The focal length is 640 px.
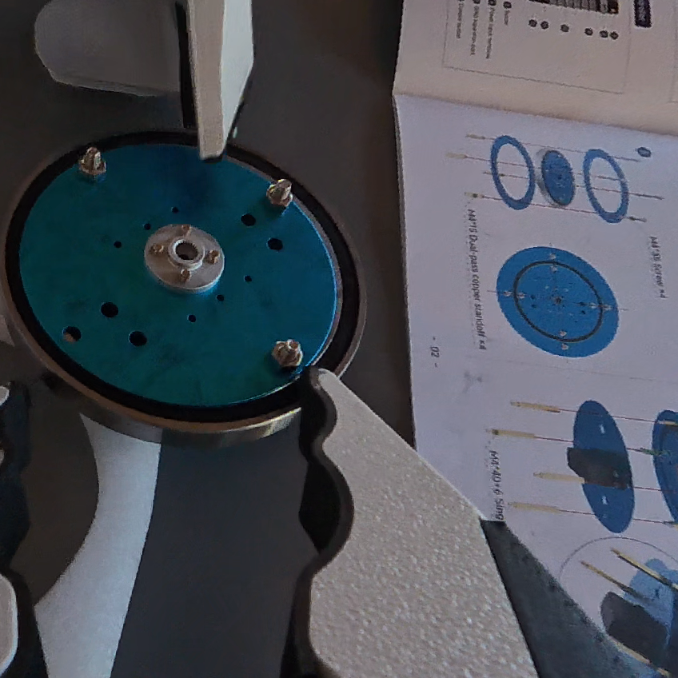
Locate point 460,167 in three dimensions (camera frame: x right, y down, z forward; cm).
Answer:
(3.5, -5.4, 24.8)

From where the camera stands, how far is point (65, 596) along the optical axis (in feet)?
0.410

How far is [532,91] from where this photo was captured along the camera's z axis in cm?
27.5

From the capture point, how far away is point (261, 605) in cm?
15.2

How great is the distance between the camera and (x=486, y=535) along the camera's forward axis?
95 mm

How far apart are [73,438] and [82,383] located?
2.8 cm

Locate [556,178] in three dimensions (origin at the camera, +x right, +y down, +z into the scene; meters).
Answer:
(0.067, -0.051, 0.258)

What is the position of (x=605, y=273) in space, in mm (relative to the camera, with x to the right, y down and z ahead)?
(80, -17, 244)

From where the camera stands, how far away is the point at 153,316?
0.150 meters

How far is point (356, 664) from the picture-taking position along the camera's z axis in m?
0.070

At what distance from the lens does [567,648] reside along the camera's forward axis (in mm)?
78

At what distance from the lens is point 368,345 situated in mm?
202

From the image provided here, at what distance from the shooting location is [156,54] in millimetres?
207
